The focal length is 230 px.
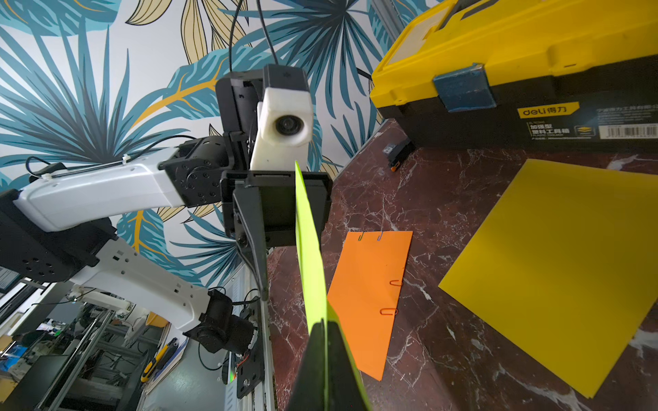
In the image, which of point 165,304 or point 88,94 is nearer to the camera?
point 165,304

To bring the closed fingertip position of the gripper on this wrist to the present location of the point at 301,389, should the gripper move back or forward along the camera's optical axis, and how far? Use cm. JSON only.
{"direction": "back", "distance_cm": 3.3}

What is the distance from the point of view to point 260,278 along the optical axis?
0.515 ft

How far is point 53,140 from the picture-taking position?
53.9cm

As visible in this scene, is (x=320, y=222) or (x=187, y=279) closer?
(x=320, y=222)

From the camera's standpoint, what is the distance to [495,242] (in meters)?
0.297

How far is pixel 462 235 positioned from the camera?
1.089ft

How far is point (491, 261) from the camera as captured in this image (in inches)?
11.35

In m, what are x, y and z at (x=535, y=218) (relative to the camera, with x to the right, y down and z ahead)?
(0.258, 0.019, 0.281)

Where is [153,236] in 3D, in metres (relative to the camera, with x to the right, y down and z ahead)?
(-0.508, 0.094, 0.689)

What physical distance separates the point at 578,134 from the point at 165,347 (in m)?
1.099

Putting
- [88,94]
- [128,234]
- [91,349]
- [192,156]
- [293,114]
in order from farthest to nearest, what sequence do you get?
[91,349] > [128,234] > [88,94] > [192,156] > [293,114]

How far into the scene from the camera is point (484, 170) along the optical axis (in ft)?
1.199

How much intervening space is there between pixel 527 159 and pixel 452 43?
18.5cm

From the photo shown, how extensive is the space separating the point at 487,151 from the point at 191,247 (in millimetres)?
808

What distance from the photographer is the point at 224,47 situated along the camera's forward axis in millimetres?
560

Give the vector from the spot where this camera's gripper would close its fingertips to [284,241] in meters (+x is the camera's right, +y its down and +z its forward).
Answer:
(-0.038, -0.015, 0.134)

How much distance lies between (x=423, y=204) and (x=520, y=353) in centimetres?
22.8

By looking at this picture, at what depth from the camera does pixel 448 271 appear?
1.042 ft

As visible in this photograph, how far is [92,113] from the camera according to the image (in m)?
0.538

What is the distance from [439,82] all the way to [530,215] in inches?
7.65

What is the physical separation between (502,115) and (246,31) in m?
0.569

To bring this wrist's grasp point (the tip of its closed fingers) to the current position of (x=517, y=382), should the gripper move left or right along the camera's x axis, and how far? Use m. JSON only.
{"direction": "right", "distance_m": 0.185}

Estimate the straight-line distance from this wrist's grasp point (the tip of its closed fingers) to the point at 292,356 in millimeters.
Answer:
401

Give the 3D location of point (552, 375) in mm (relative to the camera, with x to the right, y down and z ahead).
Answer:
(207, 145, 208)

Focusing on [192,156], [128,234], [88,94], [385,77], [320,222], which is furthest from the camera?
[128,234]

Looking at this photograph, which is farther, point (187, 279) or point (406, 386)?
point (187, 279)
